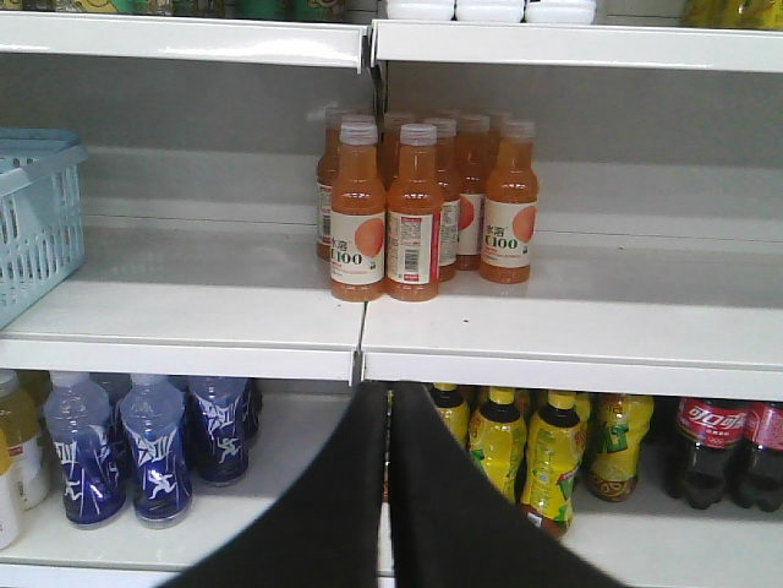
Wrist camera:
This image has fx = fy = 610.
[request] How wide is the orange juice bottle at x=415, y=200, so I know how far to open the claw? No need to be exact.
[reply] Just about 57 mm.
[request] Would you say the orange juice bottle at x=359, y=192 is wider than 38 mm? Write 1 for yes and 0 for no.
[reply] 1
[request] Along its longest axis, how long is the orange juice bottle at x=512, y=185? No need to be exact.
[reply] Roughly 196 mm.
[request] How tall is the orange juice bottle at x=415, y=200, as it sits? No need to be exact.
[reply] It's 186 mm tall.
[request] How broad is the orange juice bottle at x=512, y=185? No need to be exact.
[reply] It's about 56 mm across.
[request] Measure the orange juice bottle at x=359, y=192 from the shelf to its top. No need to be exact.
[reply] It's 188 mm tall.
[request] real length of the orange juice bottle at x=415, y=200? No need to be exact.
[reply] I'd say 195 mm.
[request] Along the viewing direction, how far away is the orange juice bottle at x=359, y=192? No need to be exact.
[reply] 653 mm from the camera.
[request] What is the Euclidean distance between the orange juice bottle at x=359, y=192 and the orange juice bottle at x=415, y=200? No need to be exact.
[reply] Around 62 mm, point to point.
